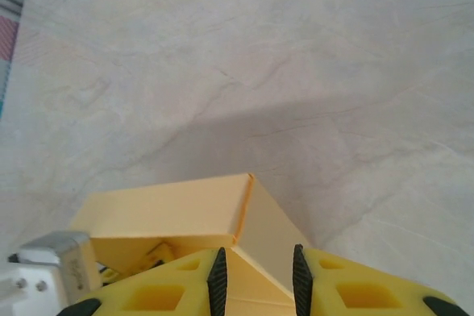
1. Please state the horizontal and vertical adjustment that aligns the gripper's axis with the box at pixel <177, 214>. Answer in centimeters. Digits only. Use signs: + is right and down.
[-4.5, 4.1]
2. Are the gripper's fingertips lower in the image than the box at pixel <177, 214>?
yes
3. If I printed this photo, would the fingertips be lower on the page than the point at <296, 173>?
yes
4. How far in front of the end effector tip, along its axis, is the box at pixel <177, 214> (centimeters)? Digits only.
7.5
